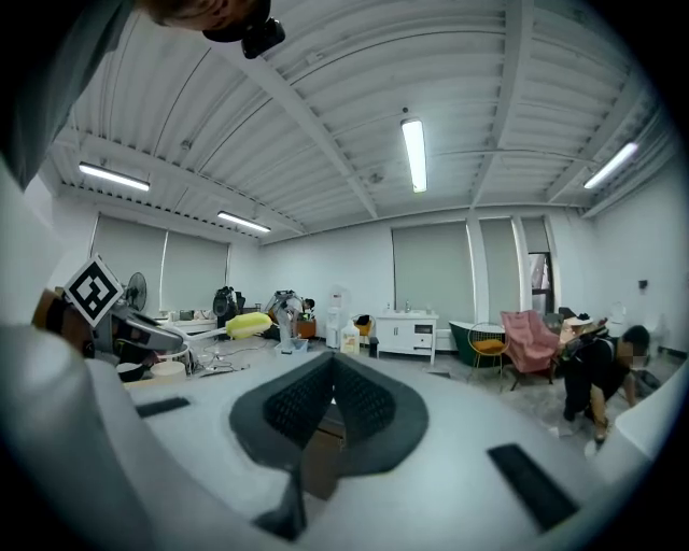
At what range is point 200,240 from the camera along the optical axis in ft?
11.282

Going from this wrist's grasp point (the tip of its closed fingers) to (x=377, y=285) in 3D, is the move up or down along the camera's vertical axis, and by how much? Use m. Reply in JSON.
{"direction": "down", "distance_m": 0.165}

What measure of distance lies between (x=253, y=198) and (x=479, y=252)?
4265 mm

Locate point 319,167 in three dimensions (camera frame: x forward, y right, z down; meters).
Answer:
(1.958, -0.232, -1.460)

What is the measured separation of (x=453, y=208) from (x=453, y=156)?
1.199m

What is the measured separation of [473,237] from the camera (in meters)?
2.512

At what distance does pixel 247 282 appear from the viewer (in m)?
4.366

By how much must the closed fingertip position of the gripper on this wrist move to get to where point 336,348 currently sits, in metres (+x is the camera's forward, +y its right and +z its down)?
(3.001, 0.008, 1.425)

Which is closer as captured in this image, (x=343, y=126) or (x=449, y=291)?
(x=343, y=126)

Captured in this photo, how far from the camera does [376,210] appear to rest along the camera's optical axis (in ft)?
10.284

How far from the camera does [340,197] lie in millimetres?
2723

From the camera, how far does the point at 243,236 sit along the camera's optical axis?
433.9cm

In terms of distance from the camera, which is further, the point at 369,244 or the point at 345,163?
the point at 369,244

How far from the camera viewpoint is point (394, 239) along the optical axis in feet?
10.741

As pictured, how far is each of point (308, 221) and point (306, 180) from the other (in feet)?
4.924

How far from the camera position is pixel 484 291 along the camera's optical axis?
7.606ft

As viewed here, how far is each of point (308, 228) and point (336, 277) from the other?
1.389 metres

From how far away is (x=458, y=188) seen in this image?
7.425 ft

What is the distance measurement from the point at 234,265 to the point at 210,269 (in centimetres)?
65.6

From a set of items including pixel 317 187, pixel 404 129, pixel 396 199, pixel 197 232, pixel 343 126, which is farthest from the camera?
pixel 197 232

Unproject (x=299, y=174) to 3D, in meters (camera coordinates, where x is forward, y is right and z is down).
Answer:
(2.085, -0.524, -1.438)

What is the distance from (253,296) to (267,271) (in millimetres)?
851

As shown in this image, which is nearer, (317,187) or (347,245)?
(317,187)

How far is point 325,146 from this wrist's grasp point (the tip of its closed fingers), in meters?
1.951

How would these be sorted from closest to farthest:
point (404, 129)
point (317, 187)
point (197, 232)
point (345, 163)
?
point (404, 129) → point (345, 163) → point (317, 187) → point (197, 232)

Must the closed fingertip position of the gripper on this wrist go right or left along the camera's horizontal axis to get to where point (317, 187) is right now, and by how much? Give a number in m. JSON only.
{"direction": "left", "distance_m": 0.305}

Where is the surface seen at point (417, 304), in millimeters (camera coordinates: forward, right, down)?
(2929, 1565, 564)
